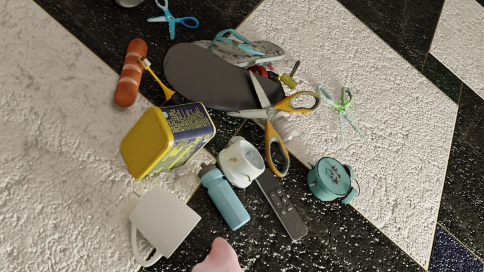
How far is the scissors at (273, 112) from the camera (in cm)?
106.7
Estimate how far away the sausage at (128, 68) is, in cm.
99.6
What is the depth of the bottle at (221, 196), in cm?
94.2
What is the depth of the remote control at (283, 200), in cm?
101.9
